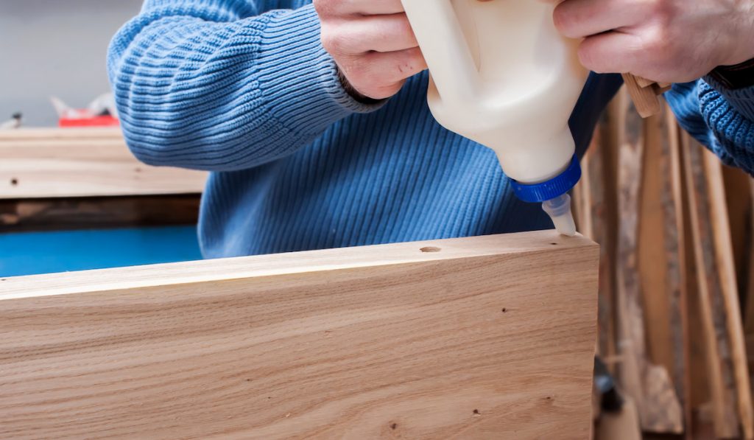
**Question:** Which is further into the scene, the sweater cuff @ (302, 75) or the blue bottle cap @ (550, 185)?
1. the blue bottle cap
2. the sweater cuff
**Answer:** 2

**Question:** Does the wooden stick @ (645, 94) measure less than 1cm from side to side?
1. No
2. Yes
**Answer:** 1

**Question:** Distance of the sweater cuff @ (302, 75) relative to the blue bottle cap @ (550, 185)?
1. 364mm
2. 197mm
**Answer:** 2

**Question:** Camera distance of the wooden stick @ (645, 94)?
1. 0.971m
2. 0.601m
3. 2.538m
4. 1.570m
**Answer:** 2

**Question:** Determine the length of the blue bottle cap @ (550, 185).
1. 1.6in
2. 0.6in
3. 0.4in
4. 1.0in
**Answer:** 1

